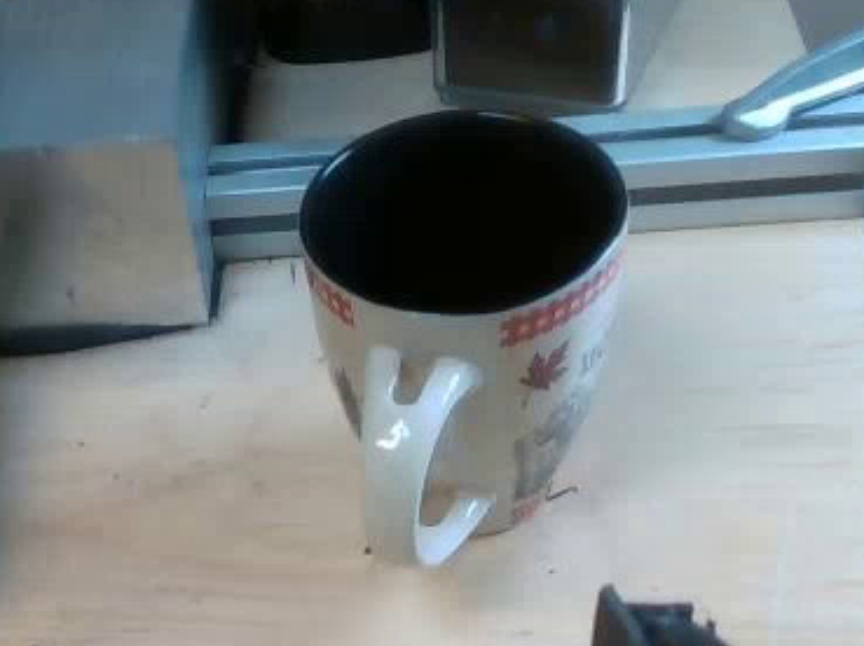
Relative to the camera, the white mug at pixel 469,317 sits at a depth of 33.5cm.
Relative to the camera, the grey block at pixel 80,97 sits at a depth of 46.1cm.
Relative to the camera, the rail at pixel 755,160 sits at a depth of 47.5cm.
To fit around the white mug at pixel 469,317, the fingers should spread 7.3cm.
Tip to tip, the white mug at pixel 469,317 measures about 11.7cm.
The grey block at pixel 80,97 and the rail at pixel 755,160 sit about 22.2cm from each other.
